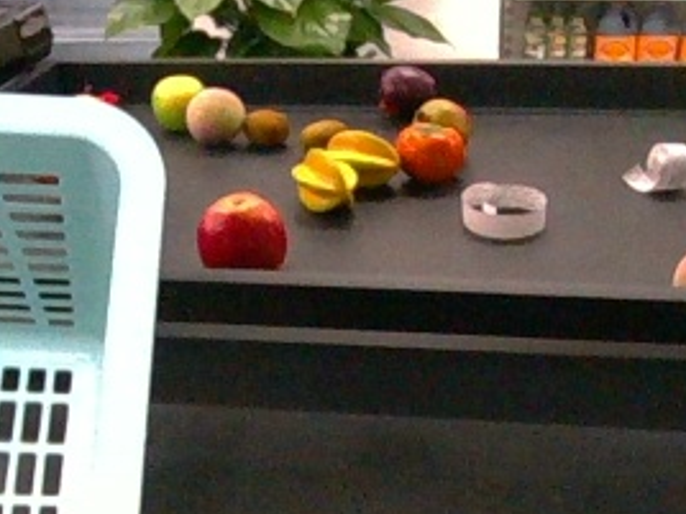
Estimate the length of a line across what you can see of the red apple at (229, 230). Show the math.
Physical size: about 8.9 cm
Edges: (198, 230), (285, 230)
Size in the image = 285 - 198 = 87 px
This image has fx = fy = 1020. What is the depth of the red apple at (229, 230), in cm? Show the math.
Distance from the camera = focal length * physical size / size in the image = 1020 * 8.9 / 87 = 104.3 cm
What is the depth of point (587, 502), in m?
0.762
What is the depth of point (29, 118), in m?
0.399
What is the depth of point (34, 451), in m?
0.538
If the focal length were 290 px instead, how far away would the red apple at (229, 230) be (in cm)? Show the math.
Distance from the camera = focal length * physical size / size in the image = 290 * 8.9 / 87 = 29.7 cm
